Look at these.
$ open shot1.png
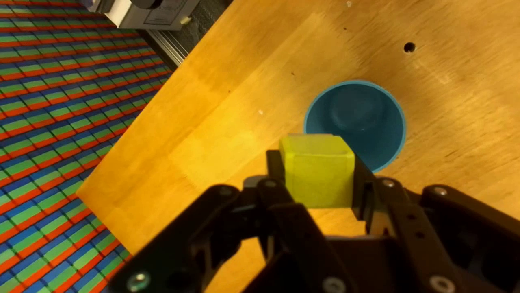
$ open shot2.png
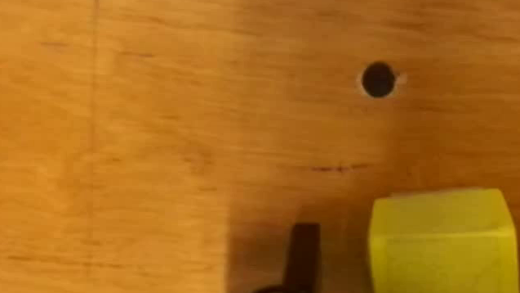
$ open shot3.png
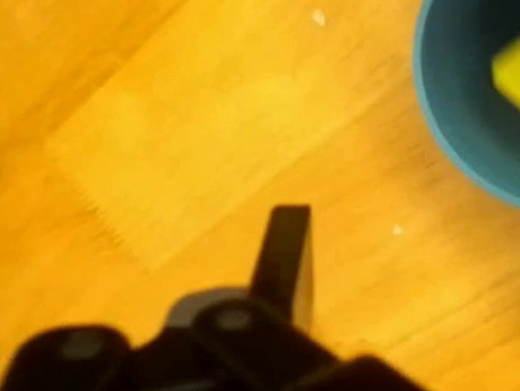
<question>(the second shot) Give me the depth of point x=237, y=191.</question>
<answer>0.179 m</answer>
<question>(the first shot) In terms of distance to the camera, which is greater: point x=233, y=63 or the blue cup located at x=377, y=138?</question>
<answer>point x=233, y=63</answer>
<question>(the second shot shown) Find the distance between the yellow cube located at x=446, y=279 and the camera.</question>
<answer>0.141 m</answer>
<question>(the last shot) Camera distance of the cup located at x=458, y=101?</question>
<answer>0.233 m</answer>
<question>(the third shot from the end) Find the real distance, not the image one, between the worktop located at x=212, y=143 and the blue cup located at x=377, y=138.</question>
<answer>0.202 m</answer>
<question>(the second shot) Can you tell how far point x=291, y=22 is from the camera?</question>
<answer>0.173 m</answer>
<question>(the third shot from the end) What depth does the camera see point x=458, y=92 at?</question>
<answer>0.274 m</answer>
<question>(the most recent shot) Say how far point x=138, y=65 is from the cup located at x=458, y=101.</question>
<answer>0.172 m</answer>
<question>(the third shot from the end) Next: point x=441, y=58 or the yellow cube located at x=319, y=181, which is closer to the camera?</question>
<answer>the yellow cube located at x=319, y=181</answer>
